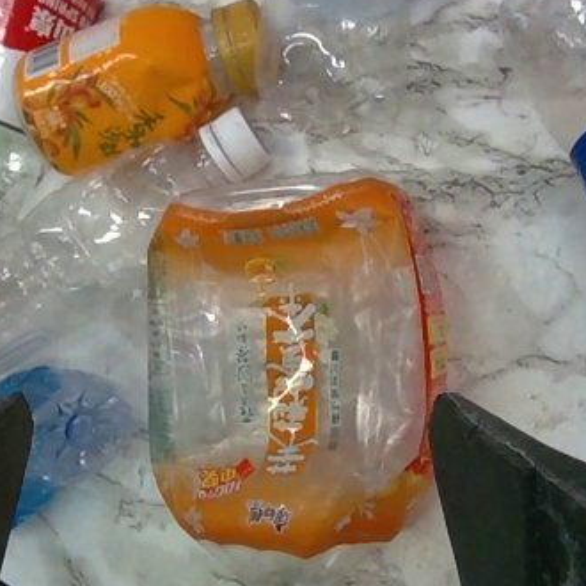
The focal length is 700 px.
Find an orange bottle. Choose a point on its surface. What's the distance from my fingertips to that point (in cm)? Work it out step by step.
Where the fingertips would meet: at (226, 412), depth ≈ 14.9 cm
Orange bottle: at (144, 77), depth ≈ 30.7 cm
Forward = object depth − fingertip depth = 30.7 − 14.9 = 15.8 cm
Right of the fingertips ≈ -4.3 cm
Down from the fingertips ≈ -12.7 cm
Straight-line distance = √(forward² + right² + down²) = √(15.8² + (-4.3)² + (-12.7)²) = 20.7 cm
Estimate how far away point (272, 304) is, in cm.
27.5
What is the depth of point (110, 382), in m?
0.362
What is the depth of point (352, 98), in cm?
29.6
